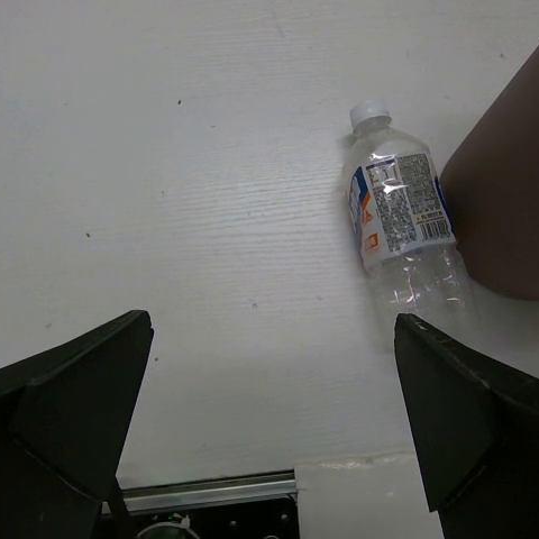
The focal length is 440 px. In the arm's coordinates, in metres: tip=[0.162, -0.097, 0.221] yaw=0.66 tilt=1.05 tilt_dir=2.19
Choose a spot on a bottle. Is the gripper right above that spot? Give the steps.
Bottle: pixel (414, 268)
Going straight down, the gripper lands at: (263, 337)
Error right in the picture ≈ 0.107 m
Error up in the picture ≈ 0.048 m
Picture right, in the arm's axes = (cos(yaw), sin(yaw)) = (cos(0.66), sin(0.66)) = (0.790, 0.613)
Picture up, in the arm's axes = (-sin(yaw), cos(yaw)) = (-0.613, 0.790)
Move = error right × picture right + error up × picture up = 0.107 × (0.790, 0.613) + 0.048 × (-0.613, 0.790) = (0.055, 0.104) m
Target = tip + move = (0.162, -0.097) + (0.055, 0.104) = (0.217, 0.007) m
Length of the move = √(0.055² + 0.104²) = 0.118 m
Lined up (within 0.02 m)? 0.118 ≥ 0.02, so no
